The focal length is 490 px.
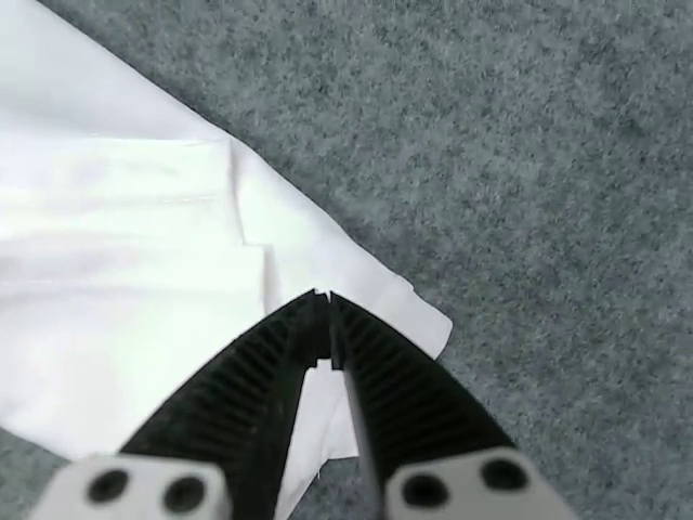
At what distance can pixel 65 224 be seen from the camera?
0.520 ft

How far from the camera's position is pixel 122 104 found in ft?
0.53

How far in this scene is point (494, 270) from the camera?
0.19 meters

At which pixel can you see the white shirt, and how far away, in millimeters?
[109,217], 161 millimeters

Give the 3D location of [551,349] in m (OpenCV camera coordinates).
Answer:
(0.084, 0.039, 0.197)

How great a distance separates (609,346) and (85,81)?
218 mm

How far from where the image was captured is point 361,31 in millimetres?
170

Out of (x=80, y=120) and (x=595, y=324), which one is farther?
(x=595, y=324)

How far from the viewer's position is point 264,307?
173 mm

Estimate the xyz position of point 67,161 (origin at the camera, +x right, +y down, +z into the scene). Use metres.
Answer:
(-0.088, -0.029, 0.158)

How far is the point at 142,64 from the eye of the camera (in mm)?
161

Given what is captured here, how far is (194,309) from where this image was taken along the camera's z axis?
0.561 feet

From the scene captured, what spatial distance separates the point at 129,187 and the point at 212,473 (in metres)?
0.11

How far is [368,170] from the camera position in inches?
6.94

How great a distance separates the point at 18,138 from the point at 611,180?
0.689ft

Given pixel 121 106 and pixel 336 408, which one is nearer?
pixel 121 106

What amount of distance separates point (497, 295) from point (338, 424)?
7.9cm

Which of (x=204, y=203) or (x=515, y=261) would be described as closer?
(x=204, y=203)
